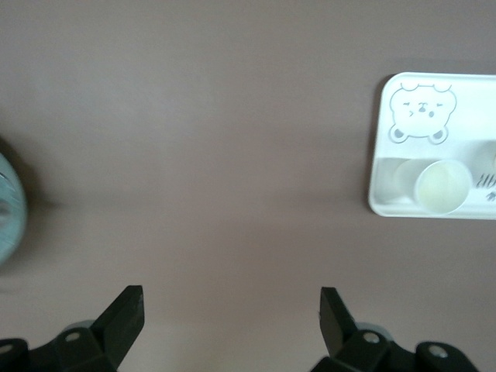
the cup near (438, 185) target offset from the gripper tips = right: 26.8 centimetres, up: 4.6 centimetres and forward: 25.0 centimetres
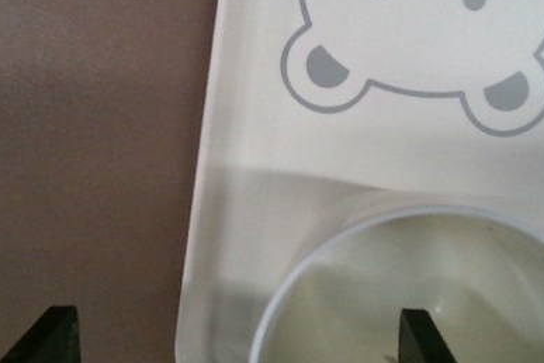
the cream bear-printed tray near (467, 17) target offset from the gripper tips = right: 7.7 centimetres, up: 9.9 centimetres and forward: 3.2 centimetres
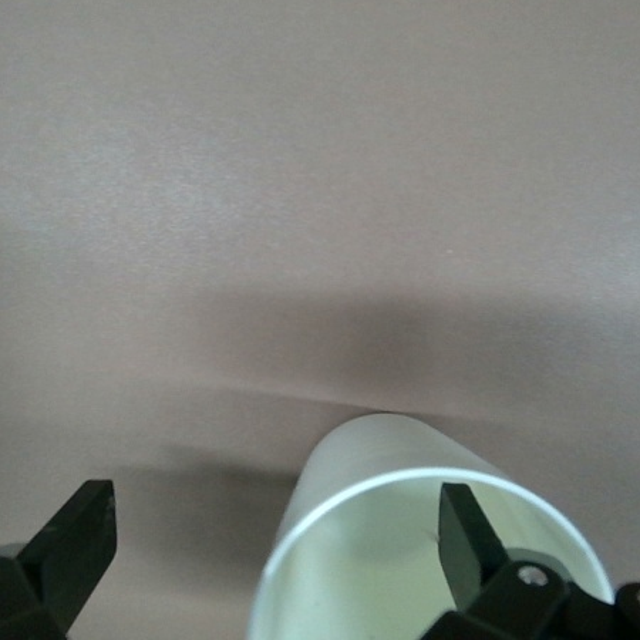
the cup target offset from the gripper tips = right: 2.5 centimetres, down: 3.2 centimetres and forward: 2.4 centimetres
